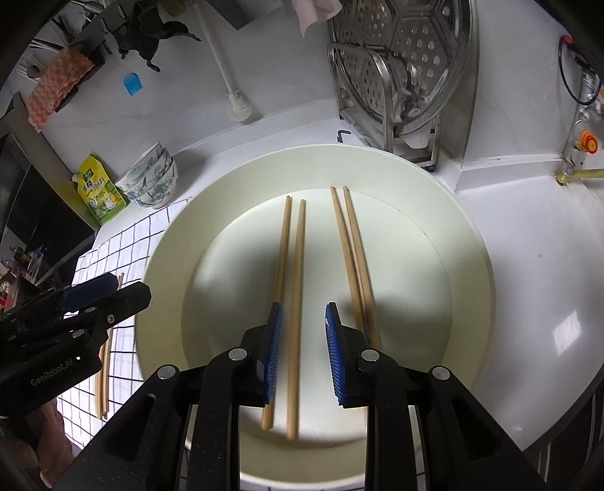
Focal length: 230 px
Input: Give the range difference of the point at (248, 251) relative to the point at (327, 394).
1. 13.2 centimetres 2. 5.9 centimetres 3. 3.9 centimetres 4. 8.8 centimetres
Output: 4
Input: From this vantage point, how far off is the point at (314, 139)?
1. 93.8 centimetres 2. 38.0 centimetres 3. 59.7 centimetres
Output: 2
Input: Determine whether the point at (436, 354) or the point at (151, 145) is closer to the camera.
1. the point at (436, 354) 2. the point at (151, 145)
Output: 1
